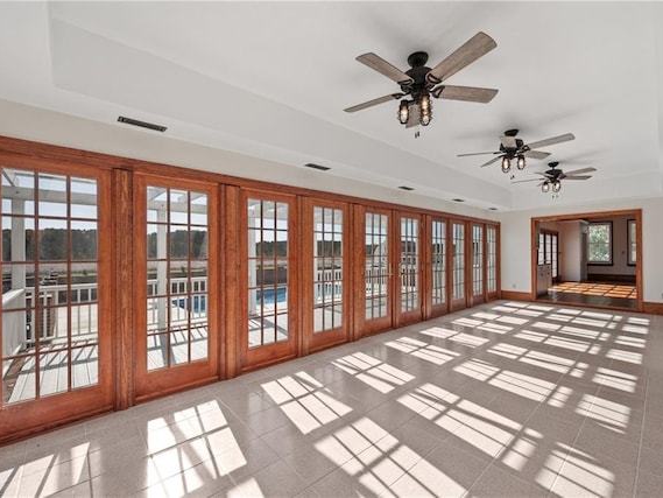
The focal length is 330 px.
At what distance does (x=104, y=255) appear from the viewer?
2875 millimetres

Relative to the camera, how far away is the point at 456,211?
7293 mm

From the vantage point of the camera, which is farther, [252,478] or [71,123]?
[71,123]

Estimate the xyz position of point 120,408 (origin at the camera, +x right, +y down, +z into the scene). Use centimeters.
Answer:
(-188, 142, 293)

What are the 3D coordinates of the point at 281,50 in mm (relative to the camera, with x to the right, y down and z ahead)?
(-379, -1503, 2483)

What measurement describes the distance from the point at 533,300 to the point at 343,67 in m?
8.08

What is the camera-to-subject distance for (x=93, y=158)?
280 centimetres

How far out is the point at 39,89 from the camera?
225 cm

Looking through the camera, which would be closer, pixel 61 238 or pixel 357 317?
pixel 61 238

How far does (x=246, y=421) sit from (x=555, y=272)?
526 inches

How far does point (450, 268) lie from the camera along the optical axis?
7.17 metres

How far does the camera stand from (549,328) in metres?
5.67

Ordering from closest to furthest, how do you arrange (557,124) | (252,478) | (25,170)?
(252,478) < (25,170) < (557,124)

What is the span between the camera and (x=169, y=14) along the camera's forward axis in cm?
212

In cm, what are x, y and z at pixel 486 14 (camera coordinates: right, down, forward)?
(100, -151, 211)

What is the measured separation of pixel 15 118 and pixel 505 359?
5392mm

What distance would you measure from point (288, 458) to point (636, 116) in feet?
16.2

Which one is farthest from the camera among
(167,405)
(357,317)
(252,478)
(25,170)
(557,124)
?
(357,317)

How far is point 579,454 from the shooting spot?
2.24 metres

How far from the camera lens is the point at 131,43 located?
7.94 feet

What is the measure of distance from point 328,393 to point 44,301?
8.40ft

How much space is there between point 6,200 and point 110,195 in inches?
25.9

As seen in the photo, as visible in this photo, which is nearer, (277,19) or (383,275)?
(277,19)
